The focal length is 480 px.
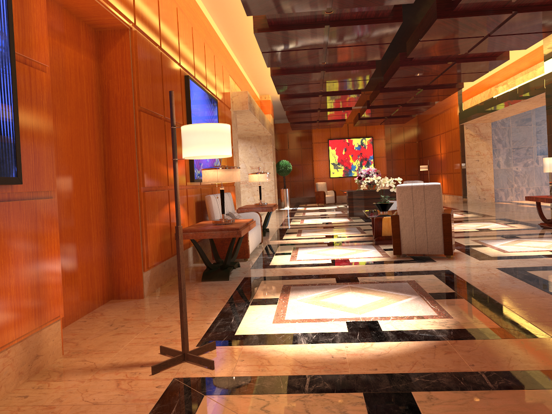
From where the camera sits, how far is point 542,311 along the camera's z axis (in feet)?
11.7

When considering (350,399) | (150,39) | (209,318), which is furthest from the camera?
(150,39)

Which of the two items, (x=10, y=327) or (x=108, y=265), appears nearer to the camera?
(x=10, y=327)

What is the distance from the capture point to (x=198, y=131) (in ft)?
9.10

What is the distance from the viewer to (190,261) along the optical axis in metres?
6.49

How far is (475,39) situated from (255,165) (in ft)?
32.9

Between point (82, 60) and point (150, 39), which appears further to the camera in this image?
point (150, 39)

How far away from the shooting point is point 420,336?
3162mm

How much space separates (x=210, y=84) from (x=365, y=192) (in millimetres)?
6117

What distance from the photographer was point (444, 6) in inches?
269

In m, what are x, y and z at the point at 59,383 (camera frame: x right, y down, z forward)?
(-1.23, 1.10, 2.70)

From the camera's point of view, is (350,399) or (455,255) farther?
(455,255)

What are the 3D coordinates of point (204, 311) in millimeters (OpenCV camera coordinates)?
(-615, 1055, 4083)

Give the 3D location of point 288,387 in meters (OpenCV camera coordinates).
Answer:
(0.07, 1.04, 2.49)

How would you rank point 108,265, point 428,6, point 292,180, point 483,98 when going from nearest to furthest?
1. point 108,265
2. point 428,6
3. point 483,98
4. point 292,180

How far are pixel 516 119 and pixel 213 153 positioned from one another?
16.3m

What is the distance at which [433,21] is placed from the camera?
704cm

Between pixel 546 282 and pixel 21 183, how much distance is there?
4.44 m

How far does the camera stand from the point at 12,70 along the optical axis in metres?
2.60

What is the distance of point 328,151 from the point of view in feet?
70.4

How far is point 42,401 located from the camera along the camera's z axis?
2471 mm

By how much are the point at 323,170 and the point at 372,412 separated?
19.5 metres

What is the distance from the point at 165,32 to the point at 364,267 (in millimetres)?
3673
